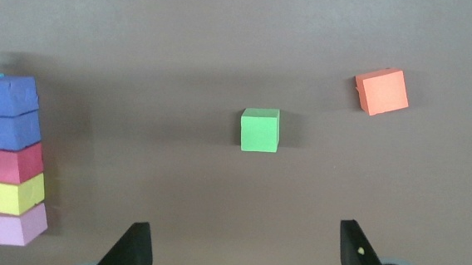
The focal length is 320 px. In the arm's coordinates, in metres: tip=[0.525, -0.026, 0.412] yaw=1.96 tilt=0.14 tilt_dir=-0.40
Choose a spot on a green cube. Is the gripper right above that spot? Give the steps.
Green cube: at (259, 123)
Going straight down, the gripper lands at: (282, 92)
Error right in the picture ~ -0.035 m
Error up in the picture ~ -0.042 m
Picture right, in the arm's axes = (cos(yaw), sin(yaw)) = (cos(1.96), sin(1.96)) = (-0.379, 0.925)
Picture up, in the arm's axes = (-sin(yaw), cos(yaw)) = (-0.925, -0.379)
Move = error right * picture right + error up * picture up = -0.035 * (-0.379, 0.925) + (-0.042) * (-0.925, -0.379) = (0.052, -0.016) m
New position = tip + move = (0.525, -0.026) + (0.052, -0.016) = (0.577, -0.042) m
Distance to move = sqrt(0.052**2 + (-0.016)**2) = 0.054 m
Lined up (within 0.02 m)? 0.054 >= 0.02, so no
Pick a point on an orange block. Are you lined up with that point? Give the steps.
Orange block: at (381, 88)
Going straight down, the gripper lands at: (282, 92)
Error right in the picture ~ 0.153 m
Error up in the picture ~ 0.017 m
Picture right, in the arm's axes = (cos(yaw), sin(yaw)) = (cos(1.96), sin(1.96)) = (-0.379, 0.925)
Picture up, in the arm's axes = (-sin(yaw), cos(yaw)) = (-0.925, -0.379)
Move = error right * picture right + error up * picture up = 0.153 * (-0.379, 0.925) + 0.017 * (-0.925, -0.379) = (-0.074, 0.135) m
New position = tip + move = (0.525, -0.026) + (-0.074, 0.135) = (0.451, 0.109) m
Distance to move = sqrt((-0.074)**2 + 0.135**2) = 0.154 m
Lined up (within 0.02 m)? 0.154 >= 0.02, so no
